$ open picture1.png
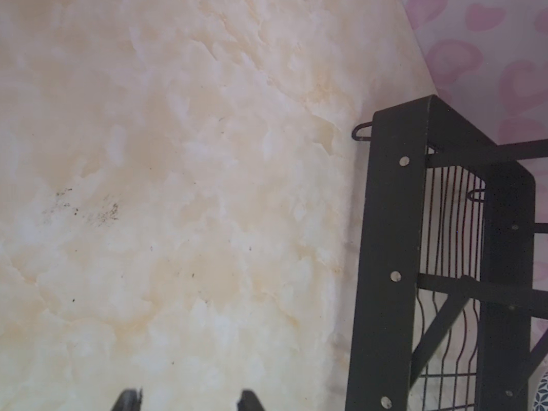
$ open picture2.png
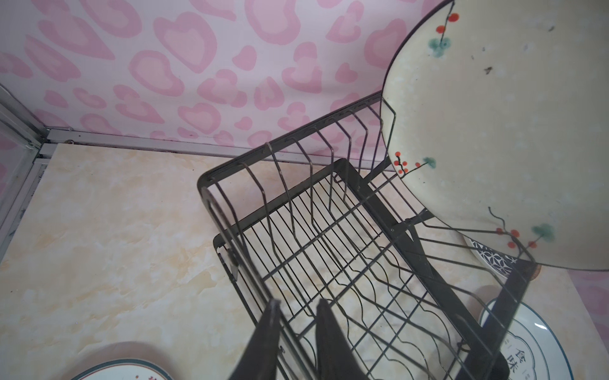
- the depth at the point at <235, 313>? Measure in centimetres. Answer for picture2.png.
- Its depth is about 33.0cm.
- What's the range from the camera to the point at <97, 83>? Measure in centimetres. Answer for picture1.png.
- That's 20.3cm.
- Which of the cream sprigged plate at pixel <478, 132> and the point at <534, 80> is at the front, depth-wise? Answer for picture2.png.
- The point at <534, 80> is closer to the camera.
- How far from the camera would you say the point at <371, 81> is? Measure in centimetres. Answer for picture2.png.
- About 35.4cm from the camera.
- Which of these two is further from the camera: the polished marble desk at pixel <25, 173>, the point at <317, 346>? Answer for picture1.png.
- The point at <317, 346> is the farther one.
